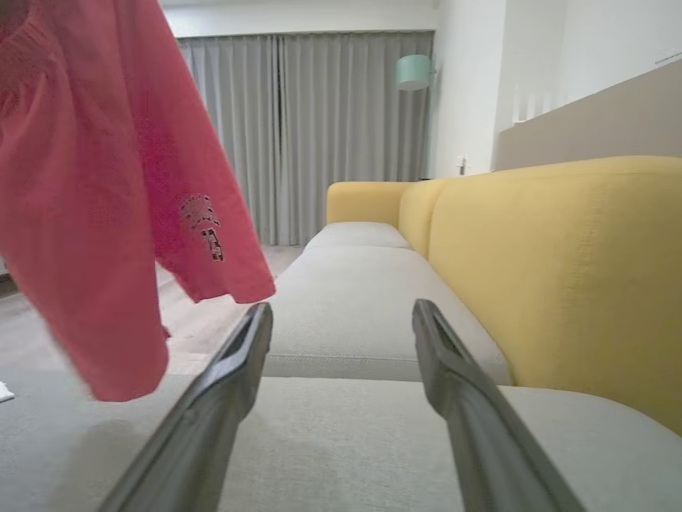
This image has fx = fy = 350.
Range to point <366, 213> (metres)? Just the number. 2.896
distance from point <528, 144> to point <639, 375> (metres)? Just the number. 1.118
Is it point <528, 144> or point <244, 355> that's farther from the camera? point <528, 144>
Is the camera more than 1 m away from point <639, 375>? No.
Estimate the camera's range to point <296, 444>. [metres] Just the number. 0.315
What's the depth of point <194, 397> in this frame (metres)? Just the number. 0.073
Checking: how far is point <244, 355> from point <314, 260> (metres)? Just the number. 1.168
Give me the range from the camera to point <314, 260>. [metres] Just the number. 1.251
